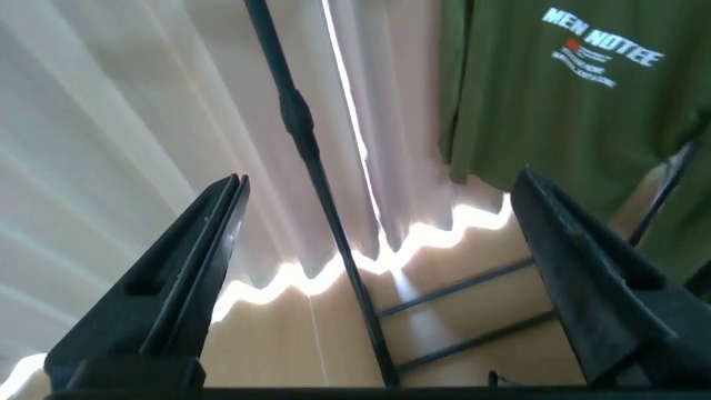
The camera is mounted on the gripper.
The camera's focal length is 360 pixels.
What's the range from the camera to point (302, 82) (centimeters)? about 61.3 cm
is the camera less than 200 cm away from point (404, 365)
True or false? true
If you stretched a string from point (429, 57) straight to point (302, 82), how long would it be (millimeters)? about 227 mm
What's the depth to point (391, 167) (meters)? about 0.799 m
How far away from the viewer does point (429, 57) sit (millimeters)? about 636 mm
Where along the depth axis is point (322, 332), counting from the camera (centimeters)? about 99.4 cm
